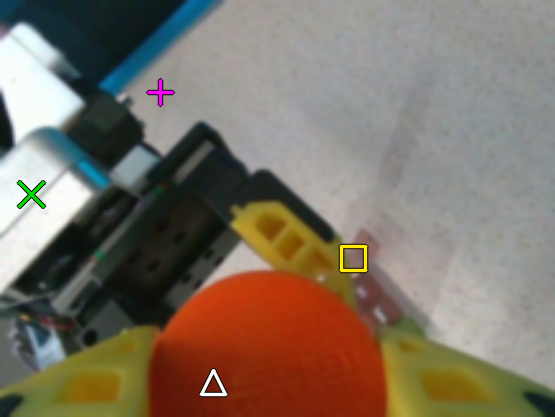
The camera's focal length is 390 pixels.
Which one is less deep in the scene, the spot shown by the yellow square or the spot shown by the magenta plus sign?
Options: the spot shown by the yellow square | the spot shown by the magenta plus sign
the spot shown by the yellow square
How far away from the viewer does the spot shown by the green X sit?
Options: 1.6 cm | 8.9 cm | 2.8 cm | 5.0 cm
8.9 cm
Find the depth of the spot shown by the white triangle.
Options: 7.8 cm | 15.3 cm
7.8 cm
